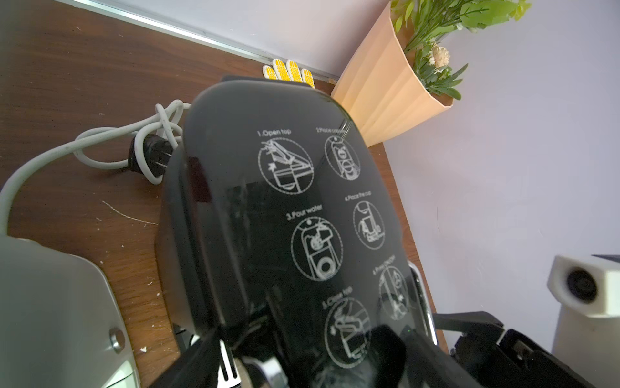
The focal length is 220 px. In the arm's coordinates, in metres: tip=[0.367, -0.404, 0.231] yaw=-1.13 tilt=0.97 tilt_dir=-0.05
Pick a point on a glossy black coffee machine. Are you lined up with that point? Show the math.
Glossy black coffee machine: pixel (339, 296)
Spot straight below the gripper: (209, 304)
Gap right in the picture ≈ -0.007 m (measured in the arm's xy plane; from this camera angle, the point appears right of the landing spot)
Gap up in the picture ≈ 0.012 m
Picture right, in the arm's axes = (cos(yaw), sin(yaw)) = (cos(-1.13), sin(-1.13)) = (0.427, -0.904)
Picture up, in the arm's axes = (-sin(yaw), cos(yaw)) = (0.904, 0.427)
Move = gap right × picture right + gap up × picture up = -0.007 × (0.427, -0.904) + 0.012 × (0.904, 0.427) = (0.008, 0.011) m
Goal = tip + move = (0.367, -0.404) + (0.008, 0.011) = (0.375, -0.393) m
Length of the move = √(0.008² + 0.011²) = 0.014 m
Lined up (within 0.02 m)? 0.014 < 0.02, so yes
